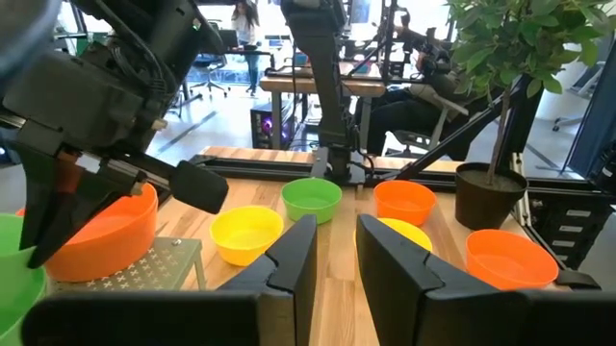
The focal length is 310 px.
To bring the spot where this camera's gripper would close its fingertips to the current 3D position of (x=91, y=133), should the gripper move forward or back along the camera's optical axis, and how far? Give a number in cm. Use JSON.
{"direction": "forward", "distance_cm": 6.7}

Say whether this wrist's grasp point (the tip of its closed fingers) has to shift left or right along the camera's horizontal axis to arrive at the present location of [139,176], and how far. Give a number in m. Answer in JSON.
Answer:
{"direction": "left", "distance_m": 0.128}

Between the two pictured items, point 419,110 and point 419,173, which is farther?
point 419,110

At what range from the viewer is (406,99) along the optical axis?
2.513m

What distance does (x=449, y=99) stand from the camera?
7.212 ft

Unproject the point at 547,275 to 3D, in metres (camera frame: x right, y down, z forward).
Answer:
(0.337, 0.141, 0.438)

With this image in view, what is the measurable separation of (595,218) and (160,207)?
95.6cm

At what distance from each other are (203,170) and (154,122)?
0.172 ft

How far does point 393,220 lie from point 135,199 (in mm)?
394

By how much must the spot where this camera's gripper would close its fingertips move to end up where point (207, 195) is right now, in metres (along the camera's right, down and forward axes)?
(-0.081, -0.006, 0.106)

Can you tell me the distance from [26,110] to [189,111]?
4.699 metres

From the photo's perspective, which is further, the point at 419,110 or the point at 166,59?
the point at 419,110

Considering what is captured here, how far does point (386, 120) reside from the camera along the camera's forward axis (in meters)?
2.465

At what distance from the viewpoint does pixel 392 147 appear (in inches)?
106.07

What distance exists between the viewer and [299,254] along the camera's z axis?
7.5 cm

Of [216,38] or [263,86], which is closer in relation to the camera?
[216,38]

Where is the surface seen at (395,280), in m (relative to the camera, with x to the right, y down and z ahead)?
(0.019, 0.024, 0.071)

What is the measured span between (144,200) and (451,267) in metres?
0.334

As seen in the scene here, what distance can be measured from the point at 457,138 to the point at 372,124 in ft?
6.131

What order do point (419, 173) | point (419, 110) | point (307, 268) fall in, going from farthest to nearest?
point (419, 110)
point (419, 173)
point (307, 268)

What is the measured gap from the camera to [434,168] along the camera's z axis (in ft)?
2.676

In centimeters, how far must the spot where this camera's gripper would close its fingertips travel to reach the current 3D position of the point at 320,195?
55.2

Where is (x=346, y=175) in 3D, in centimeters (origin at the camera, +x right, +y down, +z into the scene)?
(8.7, -0.2, 73.9)

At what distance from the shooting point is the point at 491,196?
538mm

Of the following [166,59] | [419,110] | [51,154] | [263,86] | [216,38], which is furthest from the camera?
[419,110]

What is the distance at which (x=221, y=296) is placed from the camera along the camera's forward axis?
3.5 centimetres

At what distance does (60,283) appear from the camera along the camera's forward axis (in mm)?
278
